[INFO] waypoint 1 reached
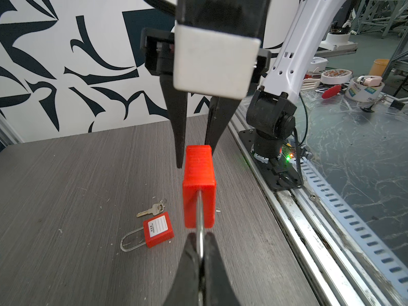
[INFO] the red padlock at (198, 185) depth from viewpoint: 10.0cm.
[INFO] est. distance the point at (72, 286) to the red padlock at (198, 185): 30.0cm.
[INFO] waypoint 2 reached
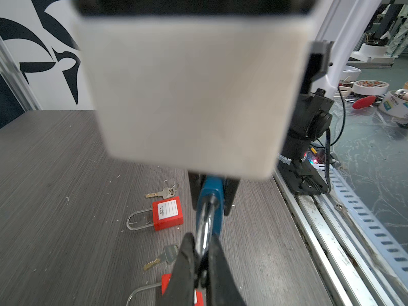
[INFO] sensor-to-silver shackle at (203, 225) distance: 8.8cm.
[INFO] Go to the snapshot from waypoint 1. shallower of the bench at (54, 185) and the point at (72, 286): The point at (72, 286).
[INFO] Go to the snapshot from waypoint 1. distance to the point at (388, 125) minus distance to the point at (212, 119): 33.7cm.
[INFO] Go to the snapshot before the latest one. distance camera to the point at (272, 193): 35.6cm.
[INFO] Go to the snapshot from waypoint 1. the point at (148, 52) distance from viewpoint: 13.0cm.
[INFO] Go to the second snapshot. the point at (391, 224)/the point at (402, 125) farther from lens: The point at (402, 125).
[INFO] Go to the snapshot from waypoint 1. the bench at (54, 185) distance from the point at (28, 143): 26.6cm.
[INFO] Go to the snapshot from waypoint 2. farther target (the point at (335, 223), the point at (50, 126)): The point at (50, 126).
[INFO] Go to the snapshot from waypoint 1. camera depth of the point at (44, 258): 28.7cm.
